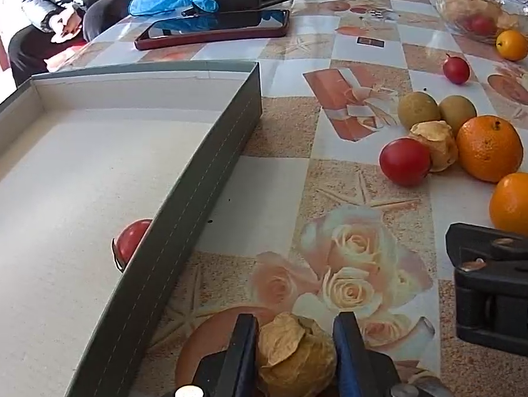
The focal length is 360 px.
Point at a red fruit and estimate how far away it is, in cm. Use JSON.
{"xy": [404, 158], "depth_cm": 16.3}
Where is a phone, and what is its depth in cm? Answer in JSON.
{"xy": [270, 23], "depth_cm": 32.1}
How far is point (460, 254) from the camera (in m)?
0.13
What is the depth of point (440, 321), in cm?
12.8
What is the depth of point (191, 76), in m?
0.20
